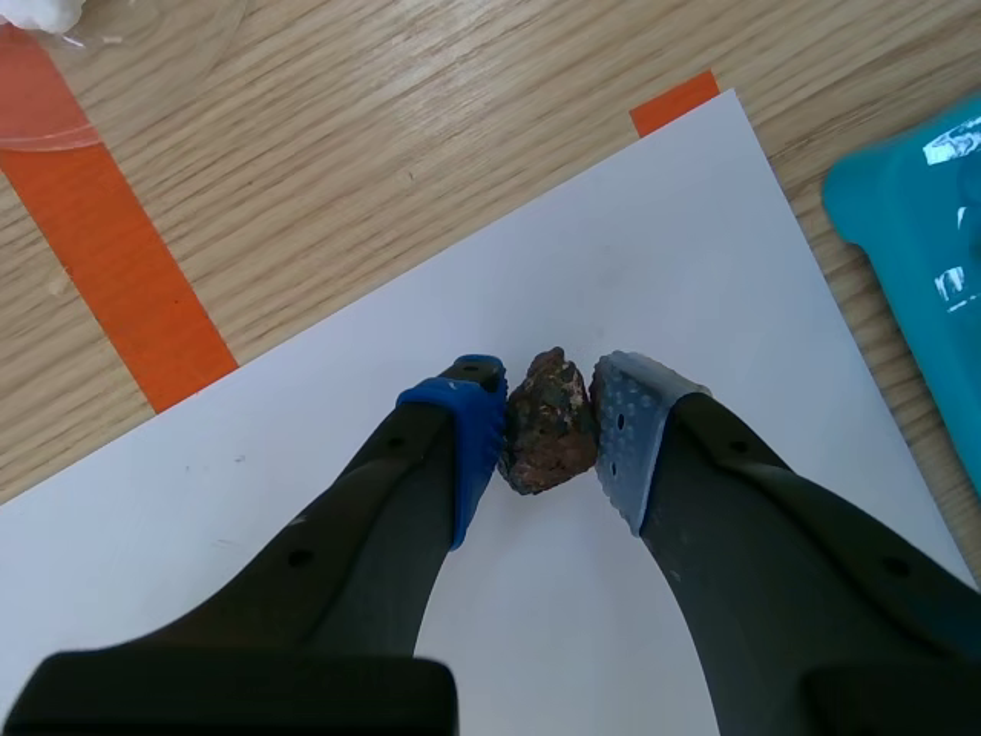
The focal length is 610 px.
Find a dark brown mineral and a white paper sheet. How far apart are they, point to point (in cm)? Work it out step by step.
Dark brown mineral: pixel (549, 425), depth ~ 13.2 cm
White paper sheet: pixel (669, 253), depth ~ 12.7 cm
Offset in the image plane ~ 4.4 cm
Depth offset = 13.2 - 12.7 = 0.5 cm
Total distance = sqrt(offset in the image plane**2 + depth offset**2) = sqrt(4.4**2 + 0.5**2) = 4.4 cm
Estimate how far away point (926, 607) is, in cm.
6.7
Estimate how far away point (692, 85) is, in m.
0.125
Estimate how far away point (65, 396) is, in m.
0.123
